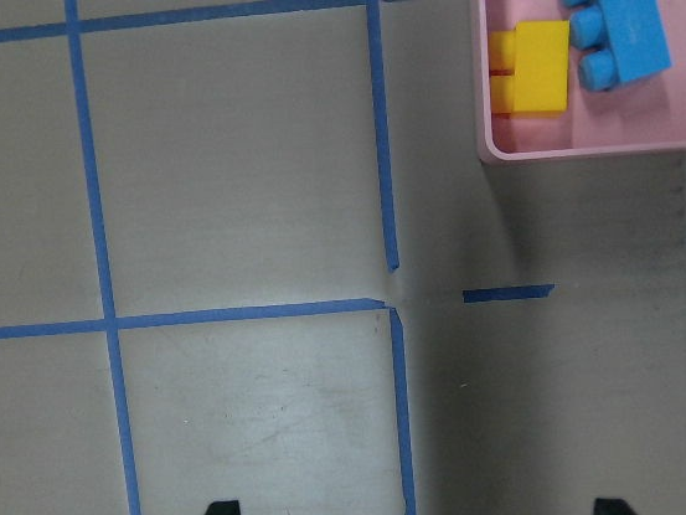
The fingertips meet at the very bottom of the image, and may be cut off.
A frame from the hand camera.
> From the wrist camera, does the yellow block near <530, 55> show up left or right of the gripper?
Right
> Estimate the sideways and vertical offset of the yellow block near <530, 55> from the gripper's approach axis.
10 cm to the right; 21 cm up
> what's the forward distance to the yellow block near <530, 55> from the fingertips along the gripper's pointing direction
28 cm
